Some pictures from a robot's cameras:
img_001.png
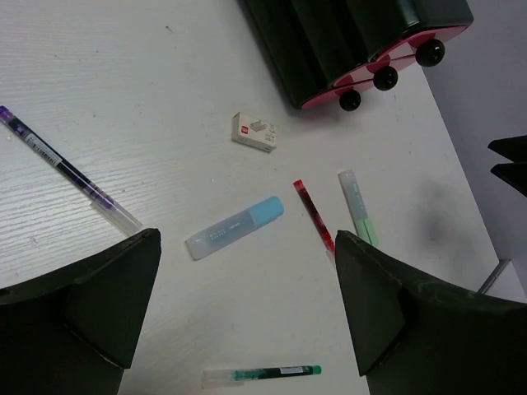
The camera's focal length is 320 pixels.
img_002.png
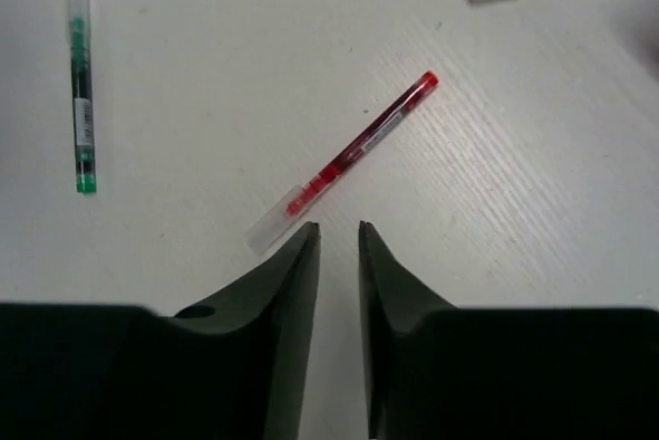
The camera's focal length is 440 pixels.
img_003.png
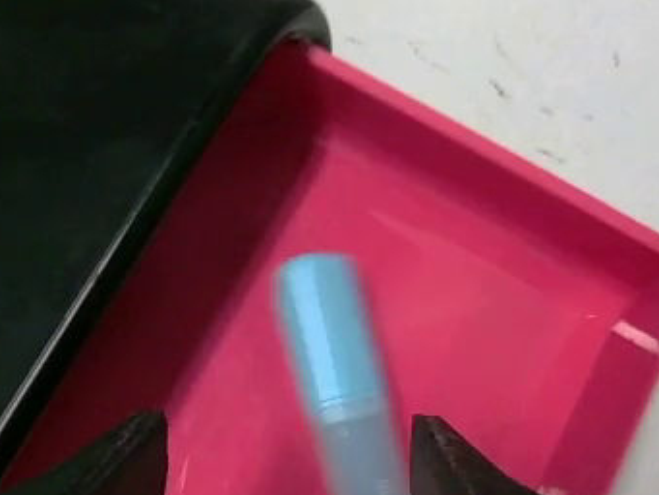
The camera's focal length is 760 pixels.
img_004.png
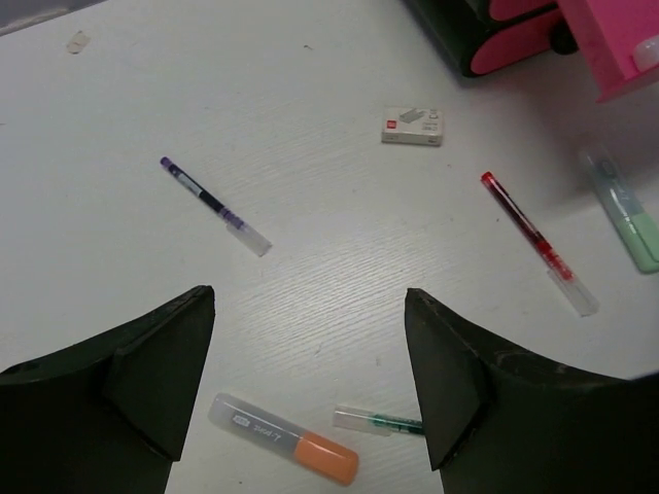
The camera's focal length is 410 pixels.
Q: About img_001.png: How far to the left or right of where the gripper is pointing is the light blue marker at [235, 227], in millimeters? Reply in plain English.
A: The arm's lateral step to align the jaws with the light blue marker at [235, 227] is 18mm left.
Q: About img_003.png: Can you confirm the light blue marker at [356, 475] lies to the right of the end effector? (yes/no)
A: yes
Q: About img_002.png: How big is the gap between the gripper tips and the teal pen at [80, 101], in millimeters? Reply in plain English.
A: The gap between the jaw tips and the teal pen at [80, 101] is about 218mm.
